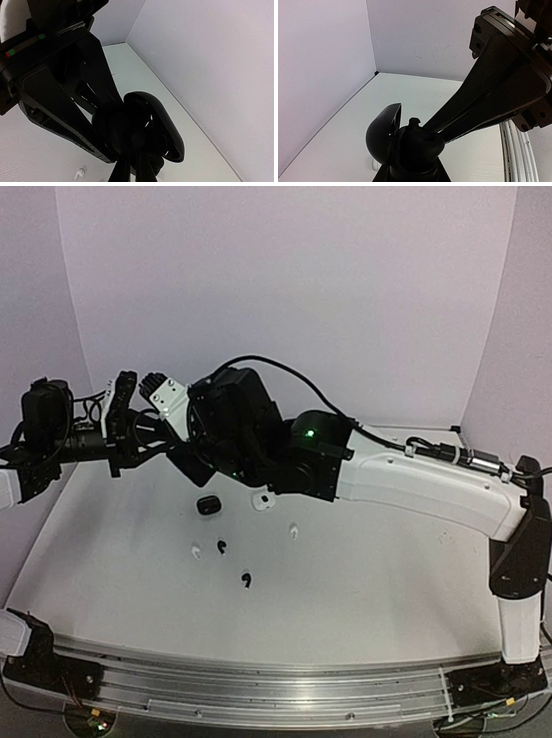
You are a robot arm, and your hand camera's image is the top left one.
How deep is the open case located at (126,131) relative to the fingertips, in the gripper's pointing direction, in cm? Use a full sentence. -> The axial distance from the jaws to the open case located at (126,131) is 0.9 cm.
